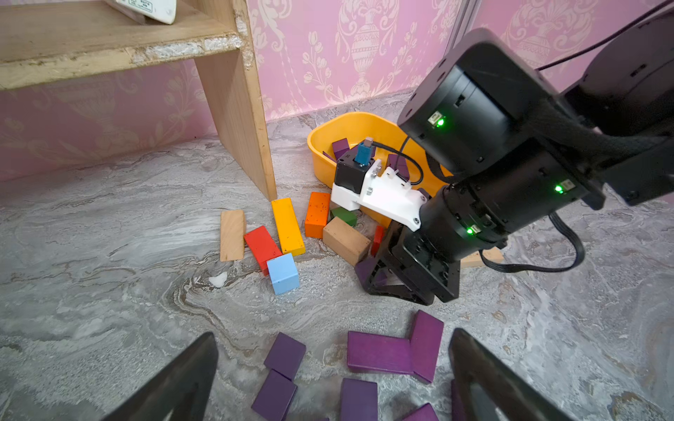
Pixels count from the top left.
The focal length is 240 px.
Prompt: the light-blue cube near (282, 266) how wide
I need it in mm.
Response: 30 millimeters

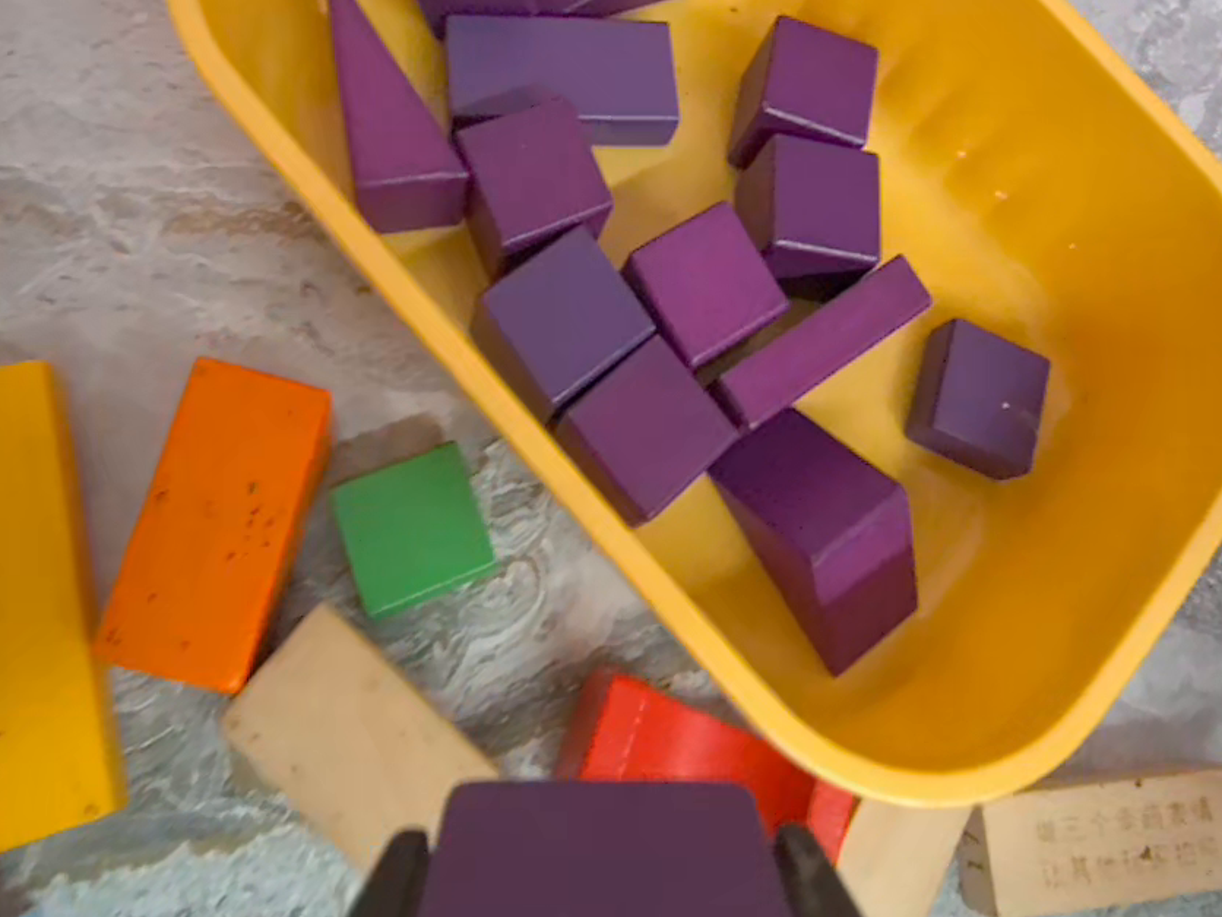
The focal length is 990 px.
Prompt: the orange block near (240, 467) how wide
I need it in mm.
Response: 31 millimeters

